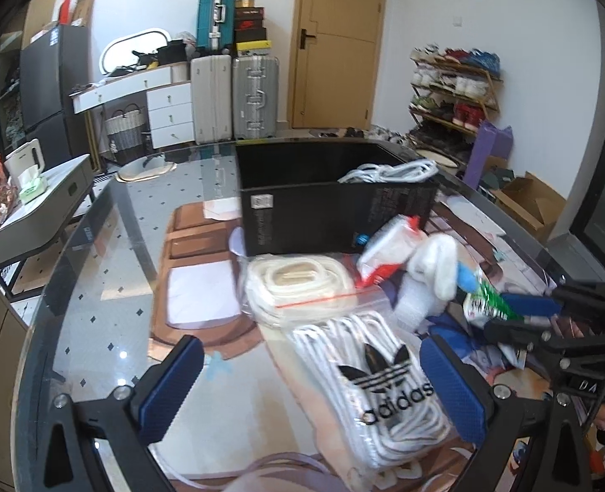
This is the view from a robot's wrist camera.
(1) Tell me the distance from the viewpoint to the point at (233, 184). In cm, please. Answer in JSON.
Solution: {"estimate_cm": 35.7}
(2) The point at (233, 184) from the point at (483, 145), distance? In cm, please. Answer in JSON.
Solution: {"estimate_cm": 147.7}
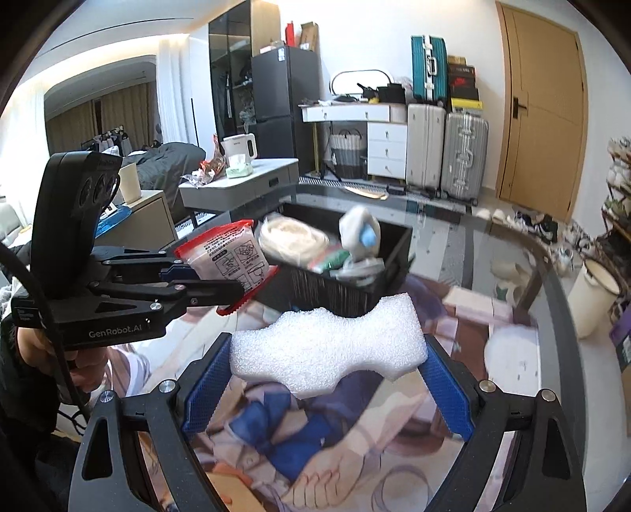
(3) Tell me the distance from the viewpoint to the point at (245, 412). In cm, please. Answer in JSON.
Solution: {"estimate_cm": 16.6}
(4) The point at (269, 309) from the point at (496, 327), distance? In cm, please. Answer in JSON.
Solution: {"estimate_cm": 25.9}
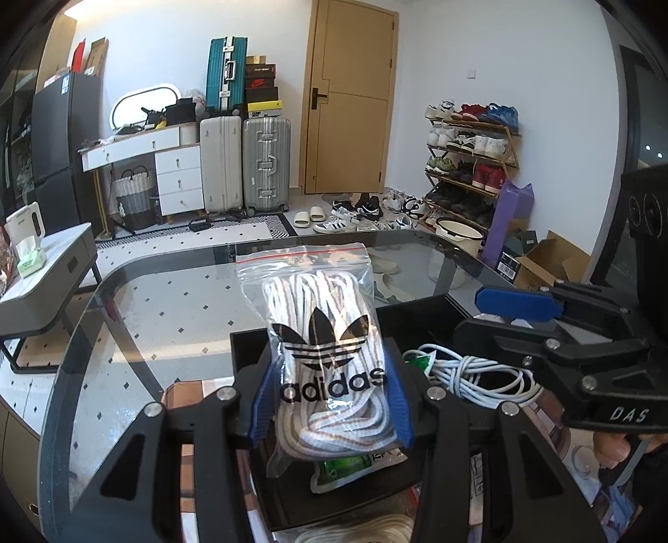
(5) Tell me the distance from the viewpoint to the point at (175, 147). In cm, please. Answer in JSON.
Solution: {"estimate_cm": 137.1}
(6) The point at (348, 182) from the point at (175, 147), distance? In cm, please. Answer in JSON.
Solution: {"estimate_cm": 169.9}
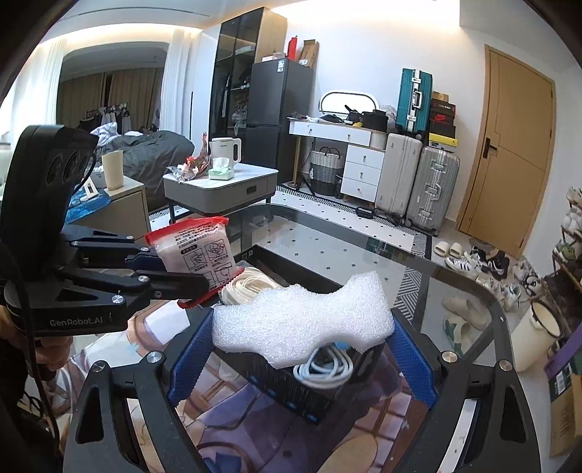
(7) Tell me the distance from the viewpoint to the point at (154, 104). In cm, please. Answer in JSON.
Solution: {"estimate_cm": 307.5}
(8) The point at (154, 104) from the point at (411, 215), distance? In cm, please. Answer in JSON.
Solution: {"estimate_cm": 502.3}
